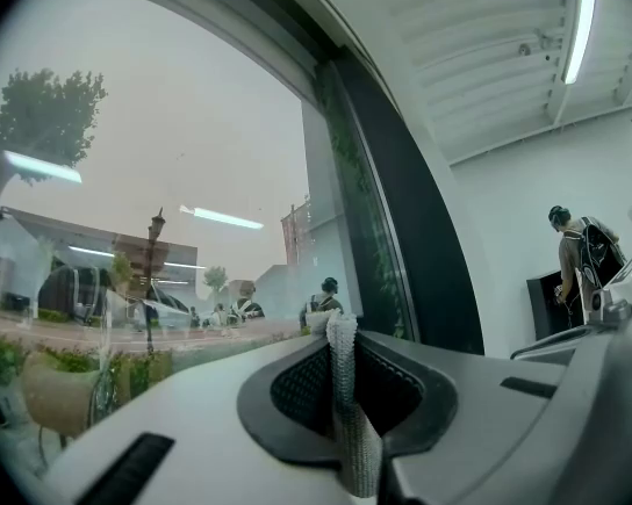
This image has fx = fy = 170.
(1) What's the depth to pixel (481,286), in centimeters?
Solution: About 83.7 centimeters
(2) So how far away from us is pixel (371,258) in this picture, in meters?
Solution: About 0.392 meters
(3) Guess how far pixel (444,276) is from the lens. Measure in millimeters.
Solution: About 277 millimeters
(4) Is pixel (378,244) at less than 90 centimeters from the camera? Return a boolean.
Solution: True
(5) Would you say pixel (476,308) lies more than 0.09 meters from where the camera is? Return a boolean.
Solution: True
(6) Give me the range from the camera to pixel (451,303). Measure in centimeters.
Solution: About 26.1 centimeters
